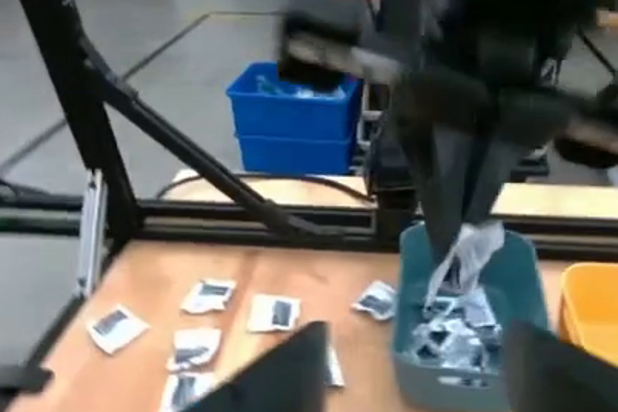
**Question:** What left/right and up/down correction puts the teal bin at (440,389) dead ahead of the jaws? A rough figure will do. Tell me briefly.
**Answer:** Move the gripper 2 inches right and 8 inches down.

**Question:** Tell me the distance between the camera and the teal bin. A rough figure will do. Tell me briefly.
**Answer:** Depth: 17 inches.

